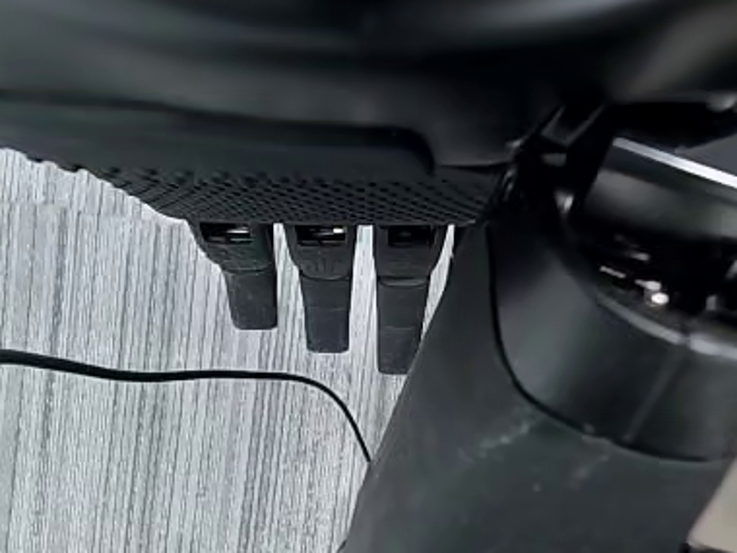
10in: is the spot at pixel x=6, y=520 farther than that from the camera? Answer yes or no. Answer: yes
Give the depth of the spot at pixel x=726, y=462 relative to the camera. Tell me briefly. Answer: Around 2.3in.
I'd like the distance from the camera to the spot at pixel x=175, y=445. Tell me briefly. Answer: It's about 24.9in away.
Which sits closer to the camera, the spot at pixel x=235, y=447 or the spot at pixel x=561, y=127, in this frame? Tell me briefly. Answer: The spot at pixel x=561, y=127 is closest.
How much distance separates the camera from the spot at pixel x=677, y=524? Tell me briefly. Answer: 2.4in from the camera.
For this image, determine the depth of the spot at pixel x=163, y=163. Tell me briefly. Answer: I'd say 2.7in.
